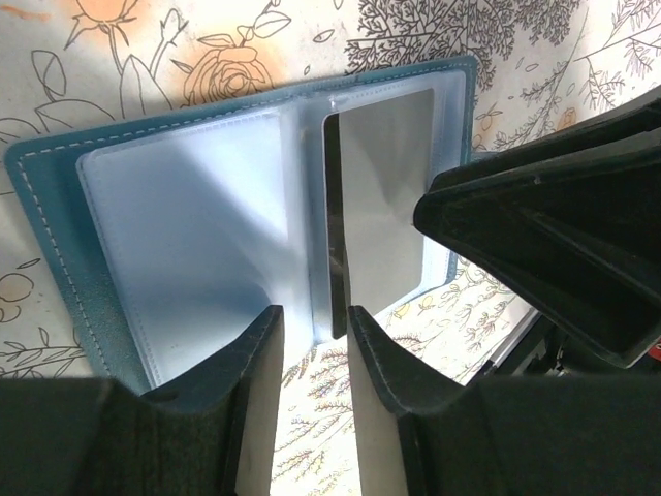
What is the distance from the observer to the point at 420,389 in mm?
77

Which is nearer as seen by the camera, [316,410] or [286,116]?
[286,116]

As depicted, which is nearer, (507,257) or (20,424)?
(20,424)

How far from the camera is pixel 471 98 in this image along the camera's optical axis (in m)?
0.17

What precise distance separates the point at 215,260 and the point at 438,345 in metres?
0.16

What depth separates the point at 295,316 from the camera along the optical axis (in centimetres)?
16.7

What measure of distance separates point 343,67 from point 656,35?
0.710ft

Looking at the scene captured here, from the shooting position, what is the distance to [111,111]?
0.11 m

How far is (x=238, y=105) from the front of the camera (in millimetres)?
125

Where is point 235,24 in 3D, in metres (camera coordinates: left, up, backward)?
(0.026, 0.060, -0.119)

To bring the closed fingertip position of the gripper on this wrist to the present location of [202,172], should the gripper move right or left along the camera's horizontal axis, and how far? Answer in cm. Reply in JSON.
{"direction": "left", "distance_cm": 3.0}

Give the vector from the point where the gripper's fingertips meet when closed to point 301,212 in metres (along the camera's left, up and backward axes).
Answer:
(0.005, 0.032, 0.001)

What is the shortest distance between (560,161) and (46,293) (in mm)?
150

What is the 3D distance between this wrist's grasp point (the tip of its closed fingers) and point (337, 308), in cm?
2.6

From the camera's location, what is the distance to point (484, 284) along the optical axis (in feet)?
0.82

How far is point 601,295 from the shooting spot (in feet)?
0.44

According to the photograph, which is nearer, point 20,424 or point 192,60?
point 20,424

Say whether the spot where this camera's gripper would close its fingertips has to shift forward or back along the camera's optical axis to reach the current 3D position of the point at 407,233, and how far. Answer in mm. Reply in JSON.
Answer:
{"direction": "forward", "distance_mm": 35}

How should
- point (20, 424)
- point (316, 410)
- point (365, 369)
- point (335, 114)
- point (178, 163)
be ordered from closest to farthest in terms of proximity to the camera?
point (20, 424), point (365, 369), point (178, 163), point (335, 114), point (316, 410)

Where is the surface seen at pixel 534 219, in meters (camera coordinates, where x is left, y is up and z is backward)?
(-0.063, 0.009, -0.138)

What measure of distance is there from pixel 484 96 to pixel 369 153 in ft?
0.23

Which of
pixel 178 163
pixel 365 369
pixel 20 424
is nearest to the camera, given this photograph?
pixel 20 424

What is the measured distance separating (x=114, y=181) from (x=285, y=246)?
5.9 centimetres

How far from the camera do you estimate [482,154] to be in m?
0.20

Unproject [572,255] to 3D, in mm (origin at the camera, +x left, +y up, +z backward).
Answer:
(-74, -2, -136)

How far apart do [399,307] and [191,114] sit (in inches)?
5.30

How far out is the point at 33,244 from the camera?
0.11 metres
